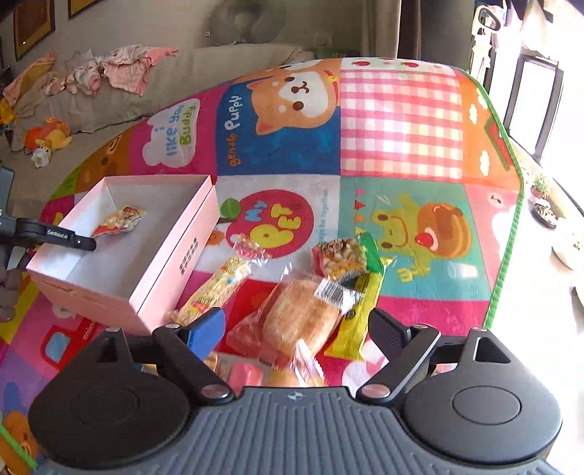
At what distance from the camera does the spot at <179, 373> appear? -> roughly 6.2 cm
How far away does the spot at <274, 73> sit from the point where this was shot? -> roughly 41.6 cm
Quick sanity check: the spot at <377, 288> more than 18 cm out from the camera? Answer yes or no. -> yes
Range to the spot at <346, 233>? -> roughly 34.3 cm
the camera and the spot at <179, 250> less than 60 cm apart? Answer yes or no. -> yes
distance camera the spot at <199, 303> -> roughly 24.4 cm
